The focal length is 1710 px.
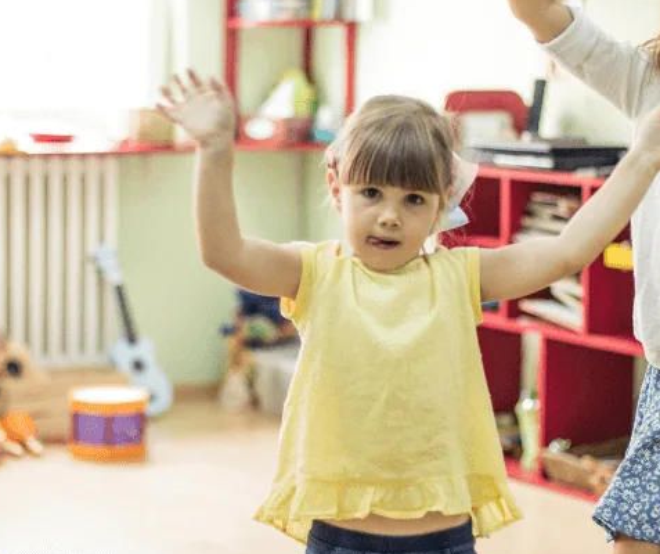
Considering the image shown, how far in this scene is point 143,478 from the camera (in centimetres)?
457

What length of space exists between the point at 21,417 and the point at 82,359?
1.77 ft

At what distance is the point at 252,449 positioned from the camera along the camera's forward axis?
4.92 metres

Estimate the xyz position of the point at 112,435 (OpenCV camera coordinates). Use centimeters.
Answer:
(-61, 44, 481)

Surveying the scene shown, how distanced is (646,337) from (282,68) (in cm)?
363

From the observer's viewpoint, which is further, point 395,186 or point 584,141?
point 584,141

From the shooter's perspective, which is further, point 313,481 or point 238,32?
point 238,32

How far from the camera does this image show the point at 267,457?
482cm

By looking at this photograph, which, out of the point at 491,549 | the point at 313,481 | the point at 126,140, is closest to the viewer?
the point at 313,481

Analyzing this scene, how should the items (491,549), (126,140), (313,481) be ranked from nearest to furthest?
(313,481), (491,549), (126,140)

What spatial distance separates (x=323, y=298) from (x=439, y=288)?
0.43 ft

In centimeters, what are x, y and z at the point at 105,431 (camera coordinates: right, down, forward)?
(-63, 43, 481)

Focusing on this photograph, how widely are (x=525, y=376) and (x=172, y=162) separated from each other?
139 centimetres

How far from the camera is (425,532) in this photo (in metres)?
1.87

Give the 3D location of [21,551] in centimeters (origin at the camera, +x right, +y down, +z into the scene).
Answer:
(-69, 61, 383)

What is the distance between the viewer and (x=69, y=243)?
17.5ft

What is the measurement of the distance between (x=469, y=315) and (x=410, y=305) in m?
0.08

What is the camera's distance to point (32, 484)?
14.7 ft

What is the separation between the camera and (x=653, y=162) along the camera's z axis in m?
1.91

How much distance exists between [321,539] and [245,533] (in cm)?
212

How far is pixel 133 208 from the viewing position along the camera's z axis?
5.49 m

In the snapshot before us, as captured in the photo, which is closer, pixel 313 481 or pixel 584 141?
pixel 313 481

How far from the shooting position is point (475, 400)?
192cm
